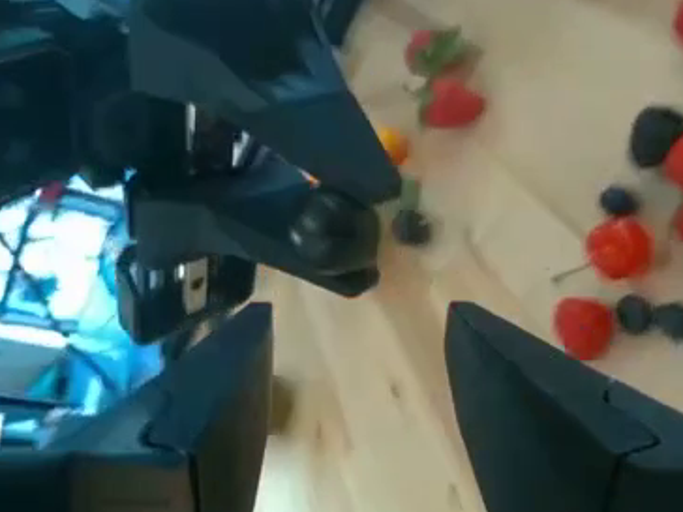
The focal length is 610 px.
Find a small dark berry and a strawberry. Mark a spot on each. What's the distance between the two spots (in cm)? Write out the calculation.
Small dark berry: pixel (678, 319), depth ≈ 21.9 cm
Strawberry: pixel (453, 107), depth ≈ 36.3 cm
Offset in the image plane ≈ 11.5 cm
Depth offset = 36.3 - 21.9 = 14.4 cm
Straight-line distance = sqrt(offset in the image plane^2 + depth offset^2) = sqrt(11.5^2 + 14.4^2) = 18.4 cm
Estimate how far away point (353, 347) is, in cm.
42.4
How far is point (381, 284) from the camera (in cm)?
41.3
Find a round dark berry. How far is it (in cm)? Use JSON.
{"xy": [411, 227], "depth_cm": 37.3}
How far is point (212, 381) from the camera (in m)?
0.073
